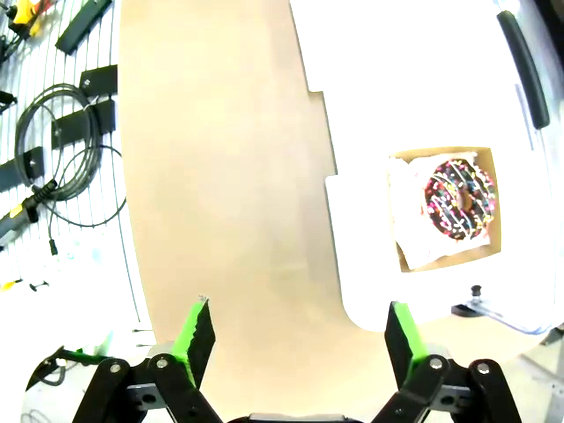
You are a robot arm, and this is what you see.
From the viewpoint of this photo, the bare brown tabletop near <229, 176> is 14 in away.
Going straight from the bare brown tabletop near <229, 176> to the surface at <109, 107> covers 13 in.
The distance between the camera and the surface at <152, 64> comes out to 14 in.
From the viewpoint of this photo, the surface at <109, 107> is 20 in away.
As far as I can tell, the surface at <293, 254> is 14 in from the camera.
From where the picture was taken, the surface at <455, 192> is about 13 in away.
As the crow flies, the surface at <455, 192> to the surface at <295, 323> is 9 in.
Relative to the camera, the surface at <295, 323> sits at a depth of 14 in.
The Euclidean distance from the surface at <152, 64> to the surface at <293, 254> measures 12 in.
